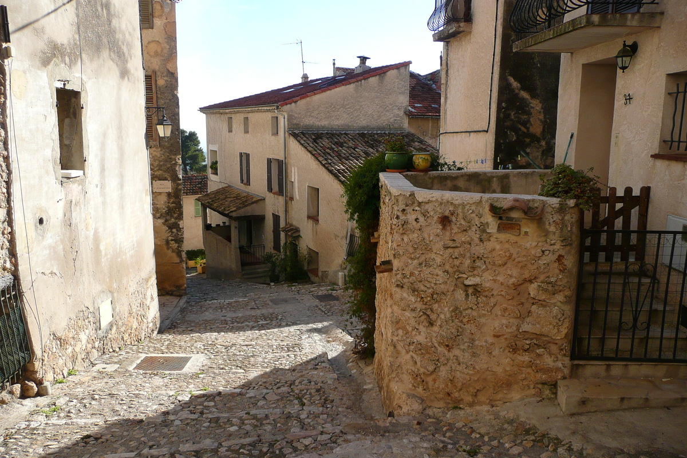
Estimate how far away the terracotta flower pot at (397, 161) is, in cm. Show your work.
Opposite edges: (385, 161), (407, 161)
Actual span ≈ 29.2 cm
Span in the image = 407 − 385 = 22 px
Focal length ≈ 540 px
Distance = focal length × actual span / span in the image = 540 × 29.2 / 22 = 716.7 cm
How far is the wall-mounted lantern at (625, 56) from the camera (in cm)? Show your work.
Opposite edges: (634, 40), (619, 69)
Actual span ≈ 37.9 cm
Span in the image = √((634 − 619)² + (69 − 40)²) = 33 px
Distance = focal length × actual span / span in the image = 540 × 37.9 / 33 = 620.2 cm
